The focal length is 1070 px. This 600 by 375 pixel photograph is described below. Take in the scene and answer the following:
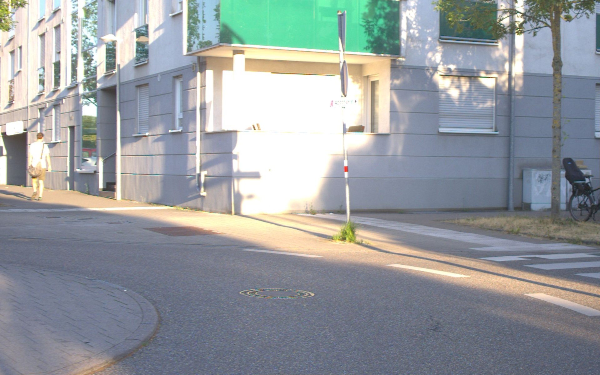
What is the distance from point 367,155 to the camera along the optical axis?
24.0 metres

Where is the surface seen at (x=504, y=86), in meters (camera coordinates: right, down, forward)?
(4.98, -2.33, 25.81)

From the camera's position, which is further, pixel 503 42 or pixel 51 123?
pixel 51 123

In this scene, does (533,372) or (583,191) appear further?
(583,191)

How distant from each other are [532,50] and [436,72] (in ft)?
9.58

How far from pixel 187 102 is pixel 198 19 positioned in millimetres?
3241

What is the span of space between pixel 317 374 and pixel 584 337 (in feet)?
9.91

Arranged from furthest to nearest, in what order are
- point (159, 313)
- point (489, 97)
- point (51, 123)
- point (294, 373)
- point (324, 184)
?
1. point (51, 123)
2. point (489, 97)
3. point (324, 184)
4. point (159, 313)
5. point (294, 373)

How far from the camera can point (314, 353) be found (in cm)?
847

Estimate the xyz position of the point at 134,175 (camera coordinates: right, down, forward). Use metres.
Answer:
(-4.59, -0.24, 30.11)

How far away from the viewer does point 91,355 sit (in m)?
8.12

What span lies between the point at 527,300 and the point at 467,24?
966 cm

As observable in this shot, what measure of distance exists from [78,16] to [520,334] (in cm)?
2966

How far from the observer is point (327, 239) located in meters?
18.8

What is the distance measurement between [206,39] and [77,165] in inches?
591

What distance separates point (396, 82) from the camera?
24431 millimetres

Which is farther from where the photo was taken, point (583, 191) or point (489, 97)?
point (489, 97)

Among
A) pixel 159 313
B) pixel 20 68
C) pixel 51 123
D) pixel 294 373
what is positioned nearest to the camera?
pixel 294 373

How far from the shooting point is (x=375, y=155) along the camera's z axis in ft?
78.8

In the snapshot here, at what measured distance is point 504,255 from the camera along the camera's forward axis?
55.4ft

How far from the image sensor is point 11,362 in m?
7.85

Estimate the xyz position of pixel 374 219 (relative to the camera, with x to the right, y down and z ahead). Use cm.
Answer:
(168, 78, 2360)

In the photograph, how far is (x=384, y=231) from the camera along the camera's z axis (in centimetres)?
2028
